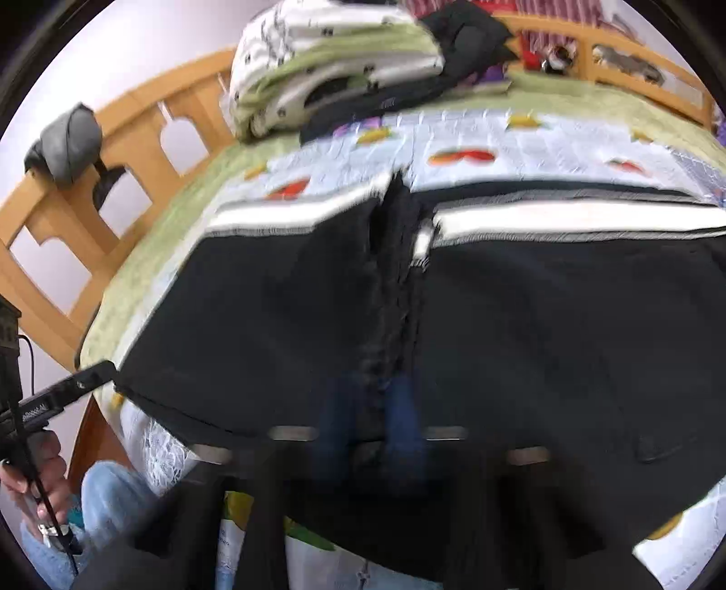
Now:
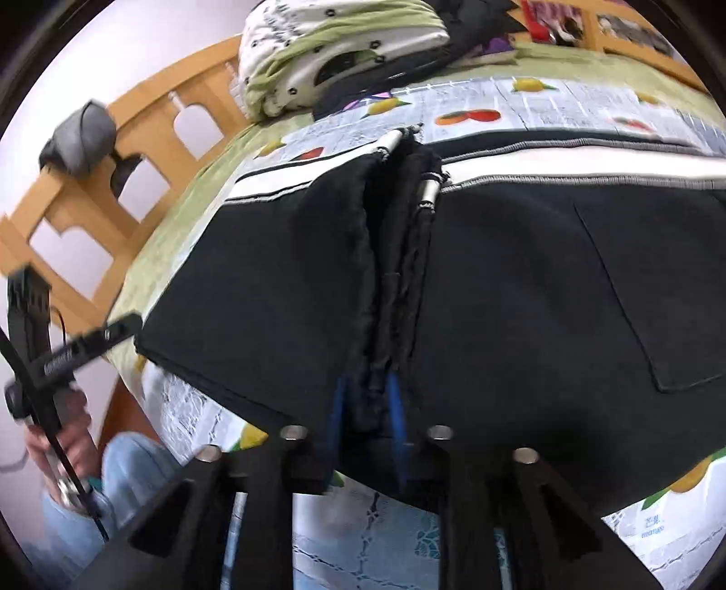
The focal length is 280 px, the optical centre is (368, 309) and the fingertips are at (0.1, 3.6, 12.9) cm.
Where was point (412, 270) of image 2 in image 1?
[402, 339]
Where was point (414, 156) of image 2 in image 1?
[404, 200]
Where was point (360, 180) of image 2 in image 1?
[350, 227]
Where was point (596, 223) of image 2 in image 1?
[590, 285]
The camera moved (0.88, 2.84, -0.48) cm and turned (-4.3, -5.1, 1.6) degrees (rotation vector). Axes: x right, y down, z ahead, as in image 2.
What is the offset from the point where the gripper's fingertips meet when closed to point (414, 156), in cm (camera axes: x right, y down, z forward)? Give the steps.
Same point in image 1: (404, 200)
Lens distortion: too large to triangulate
Depth ≈ 18.7 cm
Right of the camera ≈ 3.5 cm
Down from the camera ≈ -11.6 cm
Offset = (right, down, depth) - fingertips = (3.5, -11.6, 18.7) - (0.1, 3.6, 12.9) = (3.4, -15.2, 5.8) cm
Would the fingertips close on that exact spot? no
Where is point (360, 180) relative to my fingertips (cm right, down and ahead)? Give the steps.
Same point in image 1: (350, 227)
Lens distortion: too large to triangulate
Depth ≈ 16.3 cm
Right of the camera ≈ -0.4 cm
Down from the camera ≈ -8.1 cm
Offset = (right, down, depth) - fingertips = (-0.4, -8.1, 16.3) - (0.1, 3.6, 12.9) = (-0.5, -11.7, 3.4) cm
Would the fingertips close on that exact spot? no
